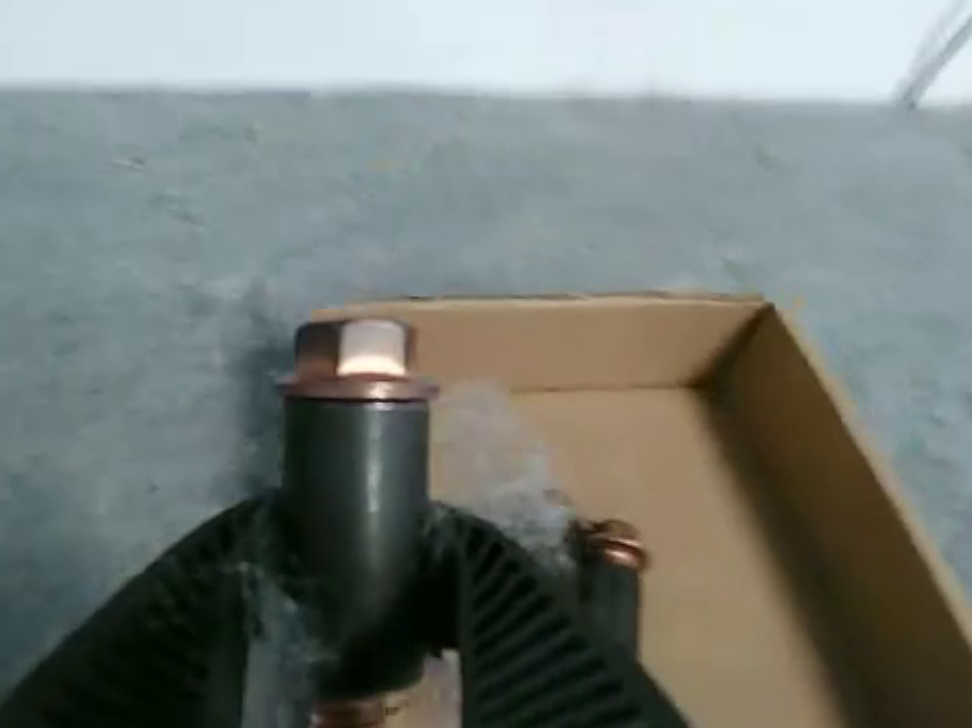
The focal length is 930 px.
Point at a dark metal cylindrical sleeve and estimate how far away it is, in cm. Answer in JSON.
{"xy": [357, 455], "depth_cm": 11.1}
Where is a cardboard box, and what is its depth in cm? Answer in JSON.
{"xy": [813, 637], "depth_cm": 27.3}
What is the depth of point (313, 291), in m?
0.36
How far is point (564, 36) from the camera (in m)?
0.48
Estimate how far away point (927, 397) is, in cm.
36.5
